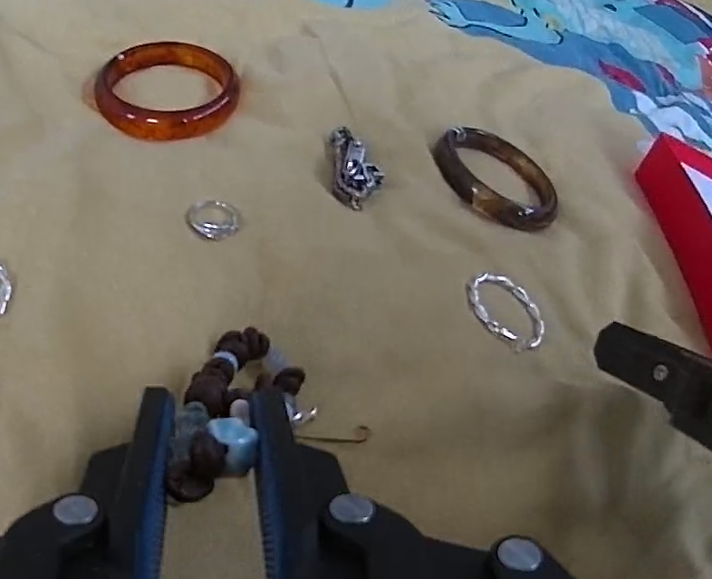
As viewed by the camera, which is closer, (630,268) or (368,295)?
(368,295)

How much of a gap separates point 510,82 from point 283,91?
19.2 cm

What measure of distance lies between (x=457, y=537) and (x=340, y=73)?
9.97 inches

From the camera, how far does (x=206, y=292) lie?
0.178 m

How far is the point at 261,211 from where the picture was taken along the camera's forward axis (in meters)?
0.216

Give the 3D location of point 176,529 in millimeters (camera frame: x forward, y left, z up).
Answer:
(124, 41, -60)

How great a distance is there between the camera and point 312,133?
26.4cm

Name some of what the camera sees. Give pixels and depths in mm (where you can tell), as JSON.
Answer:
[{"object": "amber bangle", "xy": [167, 92]}, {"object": "yellow bedspread", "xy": [61, 391], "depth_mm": 135}, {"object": "silver brooch", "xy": [352, 168], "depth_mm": 247}, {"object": "small silver ring", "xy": [213, 218]}]

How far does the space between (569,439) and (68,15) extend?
344 mm

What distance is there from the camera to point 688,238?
0.293 meters

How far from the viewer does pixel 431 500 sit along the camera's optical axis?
0.513 ft

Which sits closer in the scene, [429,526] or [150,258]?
[429,526]

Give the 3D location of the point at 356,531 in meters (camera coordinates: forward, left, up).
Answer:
(0.077, -0.002, -0.035)

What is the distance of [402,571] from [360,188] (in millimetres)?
194

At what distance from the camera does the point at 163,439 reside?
95 mm

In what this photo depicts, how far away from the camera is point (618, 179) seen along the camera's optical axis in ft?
1.101

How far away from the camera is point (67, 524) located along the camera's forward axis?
6.6 centimetres

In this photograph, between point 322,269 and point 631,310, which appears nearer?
point 322,269
